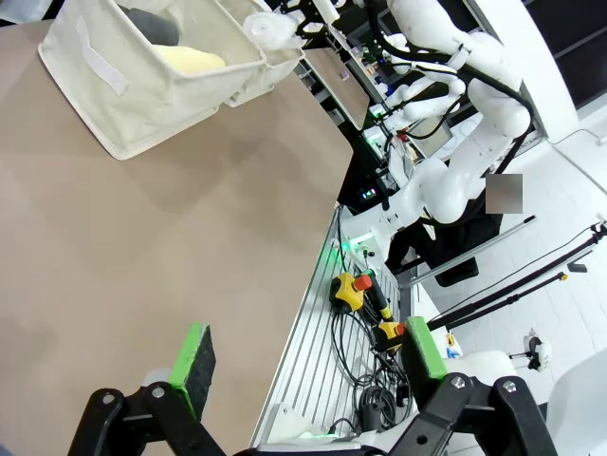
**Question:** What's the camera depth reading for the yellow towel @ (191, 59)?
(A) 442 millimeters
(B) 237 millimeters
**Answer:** (A)

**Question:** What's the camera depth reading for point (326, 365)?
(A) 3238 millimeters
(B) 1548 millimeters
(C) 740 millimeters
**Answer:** (C)

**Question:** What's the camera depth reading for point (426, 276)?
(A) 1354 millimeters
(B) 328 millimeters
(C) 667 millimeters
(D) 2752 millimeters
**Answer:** (A)

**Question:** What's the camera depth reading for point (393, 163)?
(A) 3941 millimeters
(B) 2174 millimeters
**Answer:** (B)

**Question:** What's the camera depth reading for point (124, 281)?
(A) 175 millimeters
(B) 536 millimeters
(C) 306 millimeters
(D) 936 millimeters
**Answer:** (C)

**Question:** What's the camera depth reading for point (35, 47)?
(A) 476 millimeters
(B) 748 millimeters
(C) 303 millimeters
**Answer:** (C)

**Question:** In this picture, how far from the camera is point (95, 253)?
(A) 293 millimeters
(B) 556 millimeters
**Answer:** (A)

